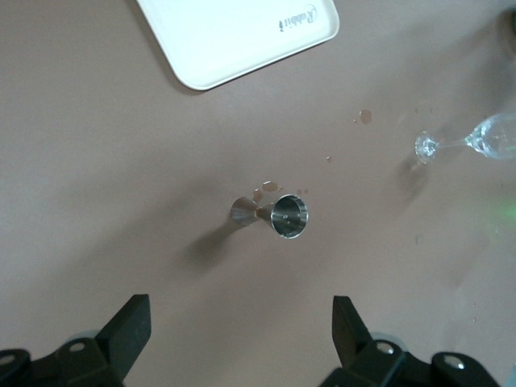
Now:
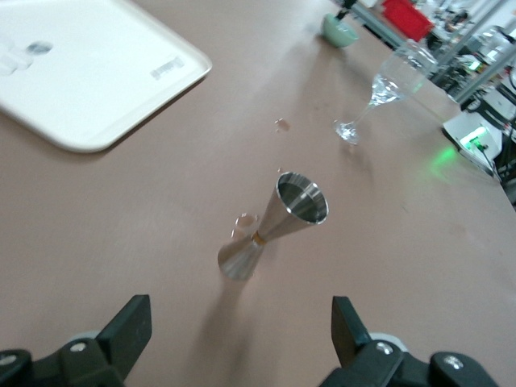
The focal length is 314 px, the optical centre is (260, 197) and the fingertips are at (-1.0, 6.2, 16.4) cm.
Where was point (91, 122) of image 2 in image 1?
[205, 61]
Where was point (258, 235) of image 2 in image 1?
[259, 212]
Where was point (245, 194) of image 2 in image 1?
[284, 166]
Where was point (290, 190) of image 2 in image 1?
[288, 206]
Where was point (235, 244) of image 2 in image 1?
[248, 203]
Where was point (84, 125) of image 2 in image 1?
[199, 62]
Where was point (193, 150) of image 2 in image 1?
[268, 112]
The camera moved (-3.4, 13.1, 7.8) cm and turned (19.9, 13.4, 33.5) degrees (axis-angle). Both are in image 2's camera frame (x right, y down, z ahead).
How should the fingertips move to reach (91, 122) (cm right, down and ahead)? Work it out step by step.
Same point in image 1: (205, 61)
Lens distortion: small
Corrected for the turn = (205, 61) rotated by (-19.9, -13.4, -33.5) degrees = (96, 240)
Parallax in y = 240 − 122 = 118 px
Pixels from centre = 240 − 197 = 43 px
Depth = (focal length × move down − pixels from centre × move ahead) / parallax = (314 × 13.1 − 43 × 7.8) / 118 = (4113.4 − 335.4) / 118 = 3778 / 118 = 32.0 cm
Right of the camera ≈ -17.4 cm
Down from the camera ≈ -7.7 cm
From the fingertips = (right, down, depth) − fingertips = (-17.4, -7.7, 32.0) − (-1.0, 6.2, 16.4) = (-16.4, -13.9, 15.6) cm
Between the fingers? no
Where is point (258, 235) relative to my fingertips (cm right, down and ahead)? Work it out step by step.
Same point in image 1: (259, 212)
Lens distortion: small
Corrected for the turn = (259, 212) rotated by (-19.9, -13.4, -33.5) degrees = (228, 344)
Parallax in y = 344 − 235 = 109 px
Pixels from centre = 344 − 197 = 147 px
Depth = (focal length × move down − pixels from centre × move ahead) / parallax = (314 × 13.1 − 147 × 7.8) / 109 = (4113.4 − 1146.6) / 109 = 2966.8 / 109 = 27.2 cm
Right of the camera = (x − centre x) × depth / focal length = (258 − 260) × 27.2 / 314 = -0.2 cm
Down from the camera = (y − centre y) × depth / focal length = (235 − 197) × 27.2 / 314 = 3.3 cm
From the fingertips = (right, down, depth) − fingertips = (-0.2, 3.3, 27.2) − (-1.0, 6.2, 16.4) = (0.8, -2.9, 10.8) cm
Between the fingers? no
